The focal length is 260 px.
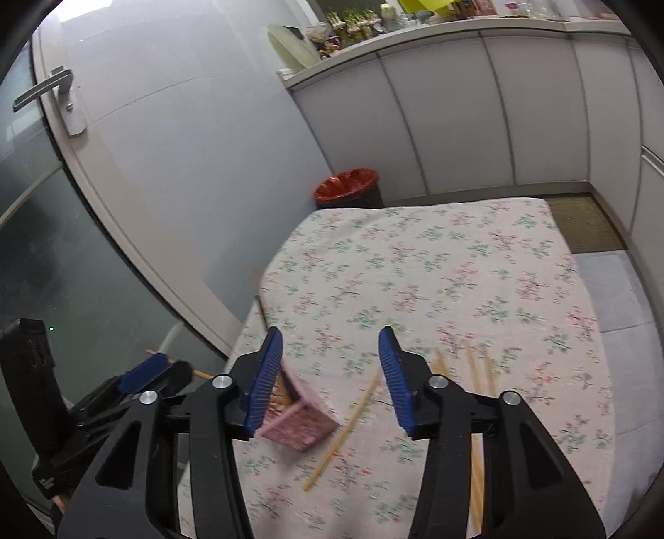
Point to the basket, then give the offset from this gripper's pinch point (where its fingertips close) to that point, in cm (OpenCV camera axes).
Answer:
(305,422), offset (-3.0, 13.2, 11.9)

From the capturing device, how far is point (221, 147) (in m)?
0.616

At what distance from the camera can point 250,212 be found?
0.709 m

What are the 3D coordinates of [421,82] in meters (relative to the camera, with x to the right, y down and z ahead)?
(0.319, -0.675, 0.692)

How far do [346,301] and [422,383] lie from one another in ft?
1.203

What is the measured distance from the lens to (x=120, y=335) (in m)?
0.297

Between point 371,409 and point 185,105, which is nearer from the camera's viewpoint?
point 371,409

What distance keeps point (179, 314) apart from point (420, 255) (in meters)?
0.443

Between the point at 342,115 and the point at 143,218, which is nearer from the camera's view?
the point at 143,218

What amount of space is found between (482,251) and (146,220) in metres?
0.572

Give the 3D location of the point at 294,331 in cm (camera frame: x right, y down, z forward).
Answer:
(-6.7, 10.7, 44.7)

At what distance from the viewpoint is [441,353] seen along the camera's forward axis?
30.3 cm

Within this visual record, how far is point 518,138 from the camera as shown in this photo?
679 millimetres

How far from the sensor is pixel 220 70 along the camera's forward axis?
574 mm

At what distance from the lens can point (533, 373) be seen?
0.708 ft

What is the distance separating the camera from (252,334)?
46.8cm

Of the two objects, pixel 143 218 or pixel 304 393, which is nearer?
pixel 304 393

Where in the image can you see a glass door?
(62, 249)

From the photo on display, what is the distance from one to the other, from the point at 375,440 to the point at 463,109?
1004mm
